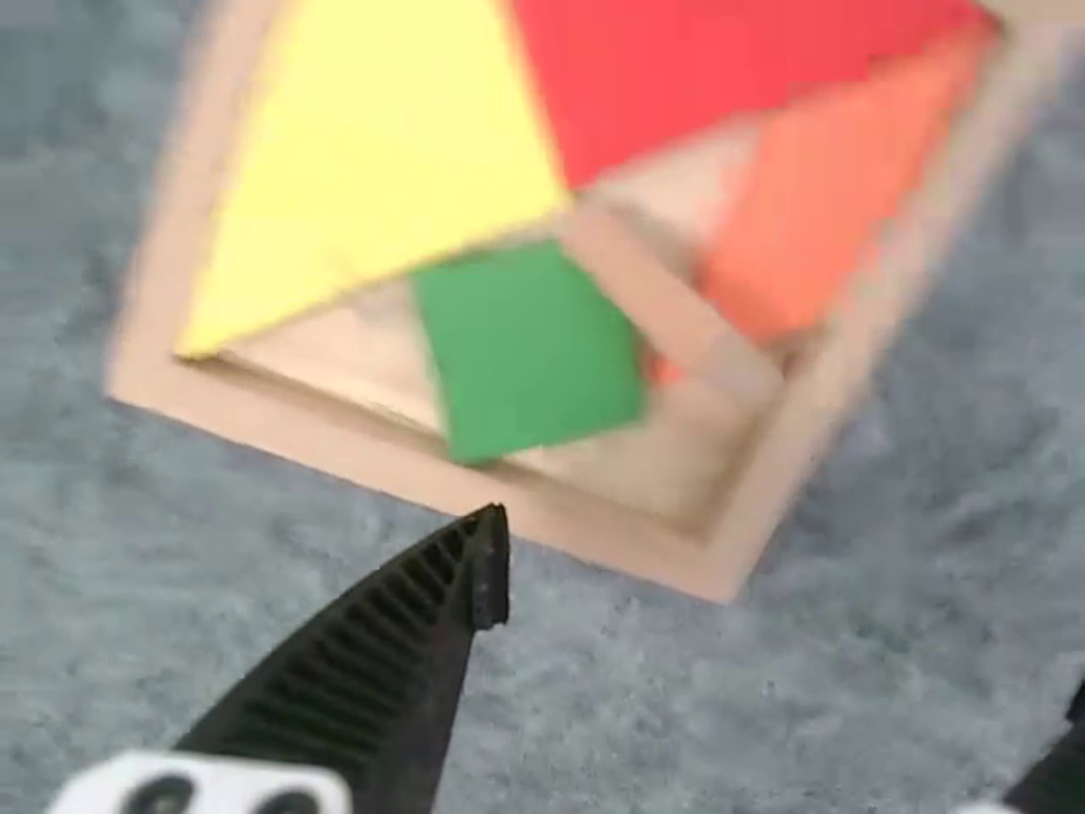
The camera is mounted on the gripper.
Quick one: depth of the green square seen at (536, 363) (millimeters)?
133 millimetres
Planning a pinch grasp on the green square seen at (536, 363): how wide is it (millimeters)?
35 millimetres
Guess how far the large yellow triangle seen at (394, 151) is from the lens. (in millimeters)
121 millimetres
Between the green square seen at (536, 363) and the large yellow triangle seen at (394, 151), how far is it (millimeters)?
41 millimetres
